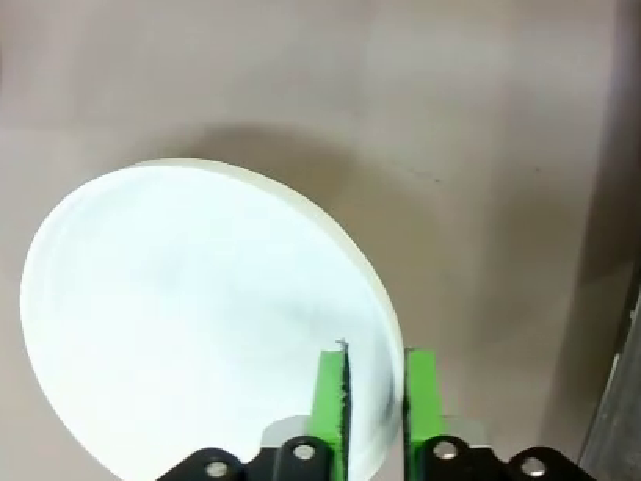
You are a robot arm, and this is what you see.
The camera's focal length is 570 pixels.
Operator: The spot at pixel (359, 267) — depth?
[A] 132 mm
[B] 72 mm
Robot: [A]
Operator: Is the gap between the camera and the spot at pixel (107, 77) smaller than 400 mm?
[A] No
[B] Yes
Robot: [B]
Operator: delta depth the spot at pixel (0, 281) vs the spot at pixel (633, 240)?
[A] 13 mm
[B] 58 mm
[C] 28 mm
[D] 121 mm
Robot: [B]
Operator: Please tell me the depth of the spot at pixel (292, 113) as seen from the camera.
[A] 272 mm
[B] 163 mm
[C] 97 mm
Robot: [B]
